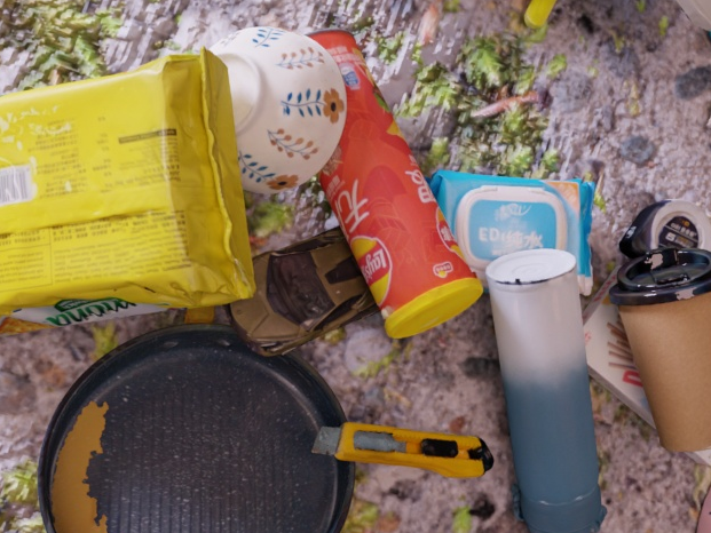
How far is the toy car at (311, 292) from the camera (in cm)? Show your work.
Opposite edges: (231, 323), (358, 265)
Actual size parallel to the image plane: about 9.6 cm
Size in the image = sqrt((358 - 231)^2 + (323 - 265)^2) = 140 px
Focal length: about 1050 px
Depth = focal length * actual size / size in the image = 1050 * 9.6 / 140 = 72.0 cm
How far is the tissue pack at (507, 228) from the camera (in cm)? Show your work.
Opposite edges: (428, 184), (594, 196)
Actual size parallel to the image plane: about 12.5 cm
Size in the image = sqrt((594 - 428)^2 + (196 - 184)^2) = 166 px
Depth = focal length * actual size / size in the image = 1050 * 12.5 / 166 = 79.1 cm
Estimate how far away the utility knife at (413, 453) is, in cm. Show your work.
Opposite edges: (314, 440), (493, 460)
Actual size parallel to the image plane: about 12.6 cm
Size in the image = sqrt((493 - 314)^2 + (460 - 440)^2) = 180 px
Depth = focal length * actual size / size in the image = 1050 * 12.6 / 180 = 73.5 cm
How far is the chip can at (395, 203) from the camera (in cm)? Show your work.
Opposite edges: (309, 34), (452, 318)
Actual size parallel to the image plane: about 22.2 cm
Size in the image = sqrt((452 - 309)^2 + (318 - 34)^2) = 318 px
Depth = focal length * actual size / size in the image = 1050 * 22.2 / 318 = 73.3 cm
